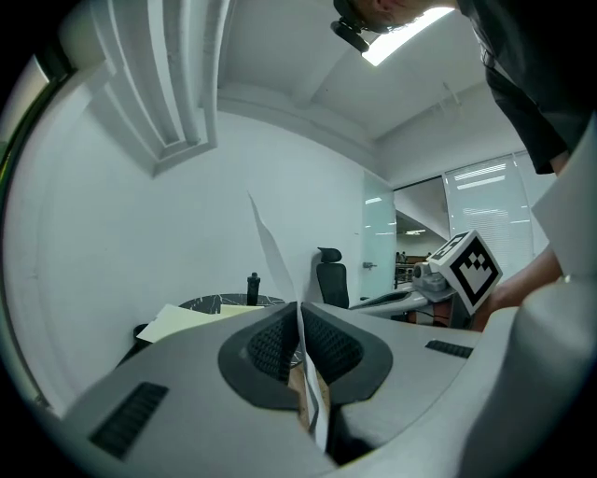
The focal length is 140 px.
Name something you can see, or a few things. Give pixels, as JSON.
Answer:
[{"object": "sheet", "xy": [271, 253]}]

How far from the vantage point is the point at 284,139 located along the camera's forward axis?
150.9 cm

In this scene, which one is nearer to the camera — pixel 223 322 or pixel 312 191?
pixel 223 322

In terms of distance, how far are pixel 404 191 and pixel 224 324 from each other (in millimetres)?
3960

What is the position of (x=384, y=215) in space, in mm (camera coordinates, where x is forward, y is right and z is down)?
(2203, 1506, -348)

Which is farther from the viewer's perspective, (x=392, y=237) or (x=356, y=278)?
(x=392, y=237)

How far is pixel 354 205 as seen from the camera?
1927 millimetres

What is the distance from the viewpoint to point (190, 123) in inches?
32.65

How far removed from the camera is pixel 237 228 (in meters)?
1.230

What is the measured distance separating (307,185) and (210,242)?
1.198 metres

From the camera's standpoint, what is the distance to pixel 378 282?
6.539 ft

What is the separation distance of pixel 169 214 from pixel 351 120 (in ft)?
10.063

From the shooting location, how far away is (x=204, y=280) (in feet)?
3.485

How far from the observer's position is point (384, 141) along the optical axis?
2.221 meters

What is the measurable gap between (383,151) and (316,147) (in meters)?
1.636

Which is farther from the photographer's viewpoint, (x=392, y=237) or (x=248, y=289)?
(x=392, y=237)

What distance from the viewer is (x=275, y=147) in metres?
1.452

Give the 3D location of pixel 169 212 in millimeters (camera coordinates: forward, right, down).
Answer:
(960, -1118, -198)
